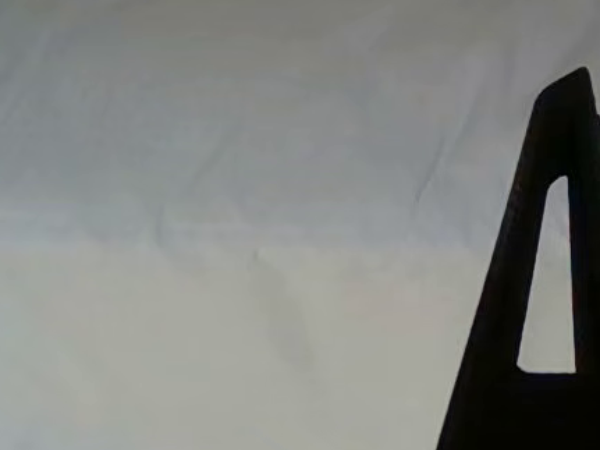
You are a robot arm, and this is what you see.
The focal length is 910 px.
Operator: I'd like the distance from the camera to point 123,80.
Robot: About 0.409 meters.
Operator: How far off is point 291,354 from point 162,3?
Robot: About 0.169 meters.
Operator: What's the range from the camera to point 267,311?
Robot: About 0.386 meters.
Operator: ok so point 340,131 and point 162,3, which one is further away from the camera in this shot
Robot: Point 162,3.
Operator: Quick one: depth of point 291,354?
Robot: About 0.400 meters.
Operator: Please compute the straight-line distance between point 123,80 and point 340,131.
Robot: About 0.101 meters.
